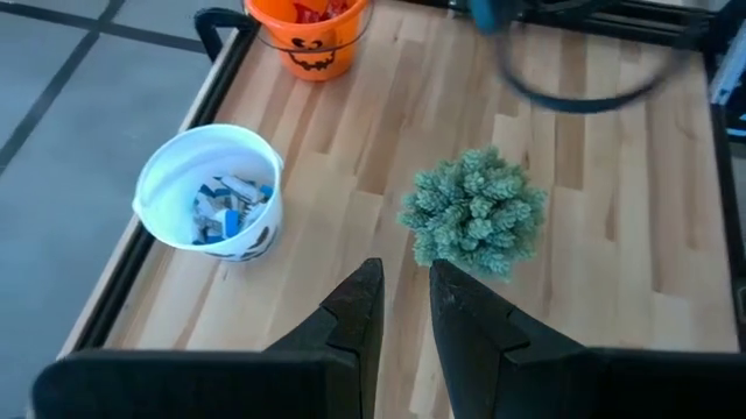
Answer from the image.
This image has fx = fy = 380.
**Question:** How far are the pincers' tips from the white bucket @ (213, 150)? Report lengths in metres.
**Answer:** 0.405

